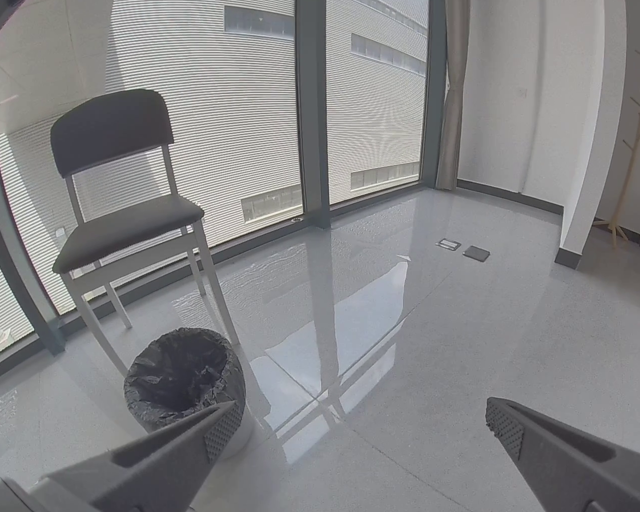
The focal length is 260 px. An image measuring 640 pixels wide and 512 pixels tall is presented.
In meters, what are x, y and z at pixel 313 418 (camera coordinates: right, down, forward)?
(-0.025, 0.393, 0.567)

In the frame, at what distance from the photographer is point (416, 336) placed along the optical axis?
0.773 m

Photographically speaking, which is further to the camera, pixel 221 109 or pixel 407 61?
pixel 407 61

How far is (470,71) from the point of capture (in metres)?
1.929

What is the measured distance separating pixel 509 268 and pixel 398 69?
5.738 ft

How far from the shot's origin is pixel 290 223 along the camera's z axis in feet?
5.025

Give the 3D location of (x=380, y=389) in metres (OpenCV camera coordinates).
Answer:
(0.154, 0.352, 0.620)

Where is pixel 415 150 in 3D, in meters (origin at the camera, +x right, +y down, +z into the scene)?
(0.874, -1.018, 2.277)

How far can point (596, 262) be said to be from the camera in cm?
104.5

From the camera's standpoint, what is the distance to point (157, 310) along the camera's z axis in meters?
0.985

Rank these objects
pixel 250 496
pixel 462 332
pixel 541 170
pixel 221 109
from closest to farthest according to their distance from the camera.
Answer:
pixel 250 496 → pixel 462 332 → pixel 221 109 → pixel 541 170

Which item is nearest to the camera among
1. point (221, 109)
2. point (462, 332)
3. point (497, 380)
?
point (497, 380)

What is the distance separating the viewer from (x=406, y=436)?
495 millimetres

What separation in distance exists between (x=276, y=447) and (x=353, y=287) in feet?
2.167

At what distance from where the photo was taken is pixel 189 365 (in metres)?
0.523

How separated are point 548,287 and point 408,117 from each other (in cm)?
180.4

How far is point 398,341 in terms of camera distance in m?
0.762

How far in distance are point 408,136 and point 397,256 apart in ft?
4.790

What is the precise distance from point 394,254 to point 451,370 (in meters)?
0.709

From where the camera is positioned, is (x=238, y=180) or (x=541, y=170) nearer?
(x=238, y=180)

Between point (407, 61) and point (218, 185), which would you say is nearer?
point (218, 185)

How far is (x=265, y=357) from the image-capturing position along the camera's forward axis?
75.4cm

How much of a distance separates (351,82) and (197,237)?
1.511 m
